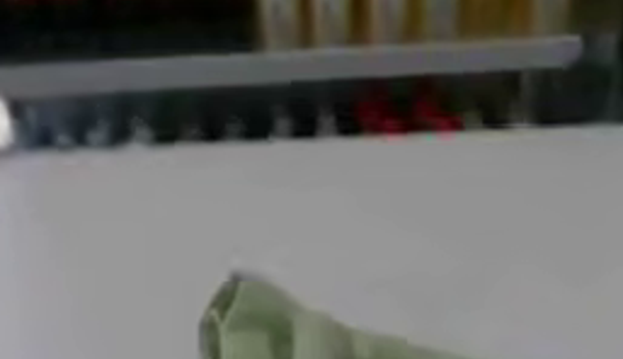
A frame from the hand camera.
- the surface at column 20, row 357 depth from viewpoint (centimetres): 37.8
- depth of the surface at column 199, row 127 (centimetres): 130.1
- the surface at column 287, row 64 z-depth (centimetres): 110.7
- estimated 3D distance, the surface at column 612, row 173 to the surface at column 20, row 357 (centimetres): 39.3
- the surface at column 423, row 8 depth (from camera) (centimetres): 111.7
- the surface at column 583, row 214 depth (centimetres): 49.6
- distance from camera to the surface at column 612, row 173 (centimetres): 54.9
